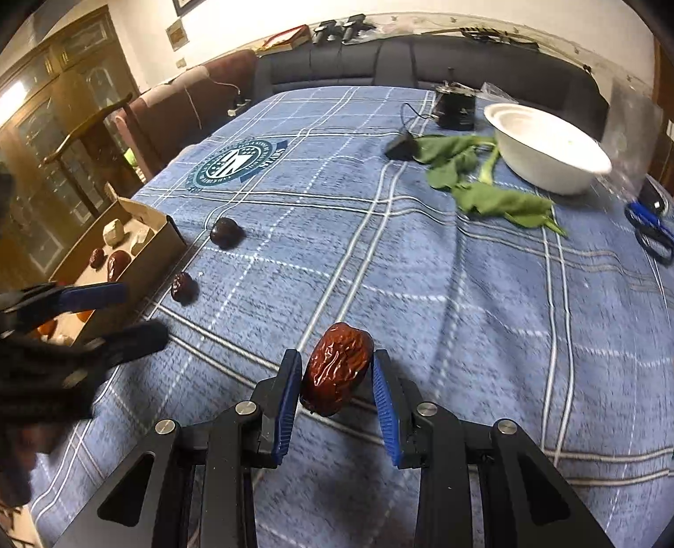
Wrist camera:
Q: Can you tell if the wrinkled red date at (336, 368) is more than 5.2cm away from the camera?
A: yes
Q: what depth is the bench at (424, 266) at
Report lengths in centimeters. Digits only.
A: 17.1
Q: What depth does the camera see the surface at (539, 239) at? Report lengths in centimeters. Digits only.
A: 17.0
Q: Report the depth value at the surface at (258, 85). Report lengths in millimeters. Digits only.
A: 1259
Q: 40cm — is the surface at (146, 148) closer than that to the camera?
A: no
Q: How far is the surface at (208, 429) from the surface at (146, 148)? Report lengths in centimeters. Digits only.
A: 138.7
